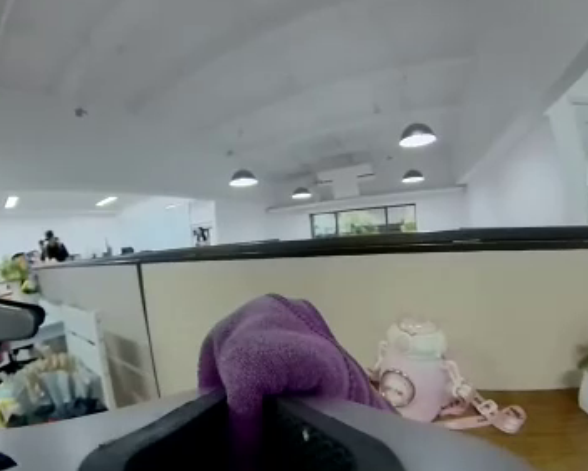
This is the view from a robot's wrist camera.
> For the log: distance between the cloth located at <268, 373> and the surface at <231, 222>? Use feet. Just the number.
19.4
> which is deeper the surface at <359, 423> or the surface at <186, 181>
surface at <186, 181>
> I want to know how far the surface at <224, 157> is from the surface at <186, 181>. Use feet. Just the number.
3.3
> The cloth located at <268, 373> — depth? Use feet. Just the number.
0.3
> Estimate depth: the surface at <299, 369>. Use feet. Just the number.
0.3
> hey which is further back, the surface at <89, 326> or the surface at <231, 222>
surface at <231, 222>
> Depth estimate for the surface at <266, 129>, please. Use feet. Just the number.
15.2
